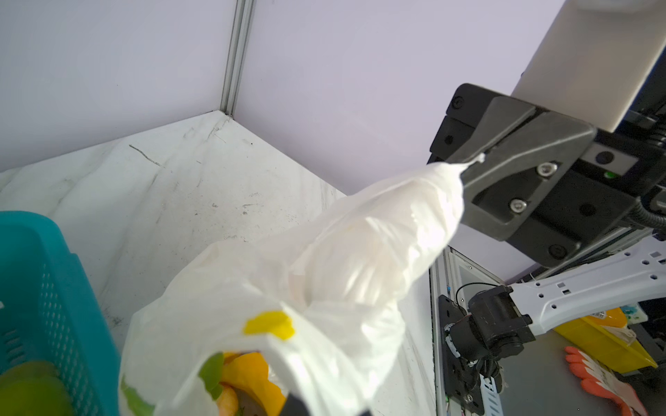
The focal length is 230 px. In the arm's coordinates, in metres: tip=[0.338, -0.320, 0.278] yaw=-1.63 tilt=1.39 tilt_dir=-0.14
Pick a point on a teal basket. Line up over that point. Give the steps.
Teal basket: at (54, 328)
Spot straight below the gripper: below the picture
Offset right in the picture: about -0.172 m
Offset up in the picture: about 0.058 m
Picture right, in the arm's axes = (cos(yaw), sin(yaw)) = (cos(-1.63), sin(-1.63)) = (-0.059, -0.998)
Picture up, in the arm's axes = (-sin(yaw), cos(yaw)) = (0.998, -0.059)
Move = offset right * picture right + offset up * picture up = -0.172 * (-0.059, -0.998) + 0.058 * (0.998, -0.059) = (0.068, 0.168) m
Target = tip + move = (0.338, -0.320) + (0.068, 0.168) = (0.406, -0.152) m
Length of the move = sqrt(0.068^2 + 0.168^2) = 0.181 m
Already lined up (within 0.02 m)? 0.181 >= 0.02, so no
